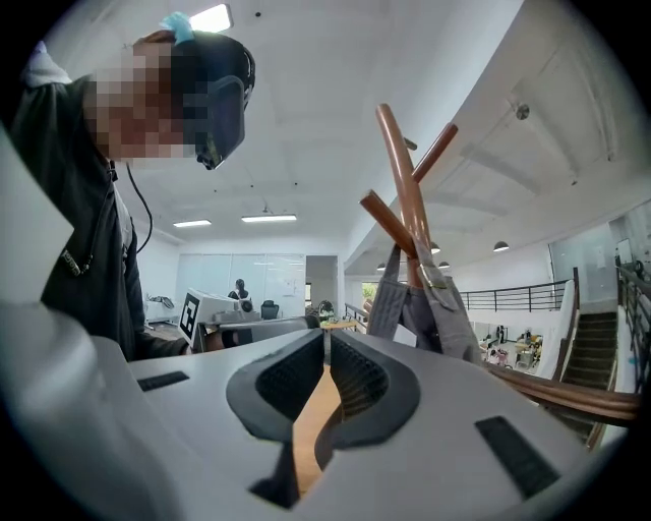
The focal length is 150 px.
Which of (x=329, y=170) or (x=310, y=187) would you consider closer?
(x=329, y=170)

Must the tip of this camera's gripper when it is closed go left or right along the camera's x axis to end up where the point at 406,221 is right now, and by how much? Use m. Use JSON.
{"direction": "right", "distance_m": 0.102}

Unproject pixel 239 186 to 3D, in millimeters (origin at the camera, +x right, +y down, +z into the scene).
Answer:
(-1981, -1628, 3073)

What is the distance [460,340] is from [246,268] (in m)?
4.421

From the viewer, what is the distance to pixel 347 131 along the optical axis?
1969 millimetres

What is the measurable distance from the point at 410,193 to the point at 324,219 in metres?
4.368

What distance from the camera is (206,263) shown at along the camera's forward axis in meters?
3.876

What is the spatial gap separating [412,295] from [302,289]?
12.684ft

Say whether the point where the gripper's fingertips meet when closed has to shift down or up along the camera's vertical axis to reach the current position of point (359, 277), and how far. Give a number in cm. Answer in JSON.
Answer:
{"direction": "down", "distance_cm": 74.1}

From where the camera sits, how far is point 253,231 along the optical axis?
4101 millimetres

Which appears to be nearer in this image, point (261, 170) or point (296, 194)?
point (261, 170)

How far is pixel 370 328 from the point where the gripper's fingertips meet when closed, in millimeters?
82

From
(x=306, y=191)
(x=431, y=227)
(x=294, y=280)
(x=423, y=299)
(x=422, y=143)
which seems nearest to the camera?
(x=423, y=299)

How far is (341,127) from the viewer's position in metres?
1.903

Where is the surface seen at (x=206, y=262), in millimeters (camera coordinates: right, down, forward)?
(-3505, 117, 3879)

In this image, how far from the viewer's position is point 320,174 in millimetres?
2909

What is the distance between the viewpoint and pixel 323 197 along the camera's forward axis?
142.16 inches

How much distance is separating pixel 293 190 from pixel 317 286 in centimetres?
352.5

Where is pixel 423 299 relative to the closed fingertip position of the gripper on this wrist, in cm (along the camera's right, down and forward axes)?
(10.5, -1.1, 3.2)

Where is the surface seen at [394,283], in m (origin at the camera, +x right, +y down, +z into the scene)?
(0.074, 0.028, 0.160)

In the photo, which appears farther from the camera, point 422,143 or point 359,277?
point 359,277

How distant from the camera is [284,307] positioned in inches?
146.73

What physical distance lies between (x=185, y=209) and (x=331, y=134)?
14.626 ft

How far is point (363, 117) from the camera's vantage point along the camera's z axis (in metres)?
1.716

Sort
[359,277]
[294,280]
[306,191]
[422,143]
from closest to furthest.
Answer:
[422,143] < [306,191] < [294,280] < [359,277]

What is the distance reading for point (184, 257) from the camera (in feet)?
12.735

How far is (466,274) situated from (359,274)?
4.628 m
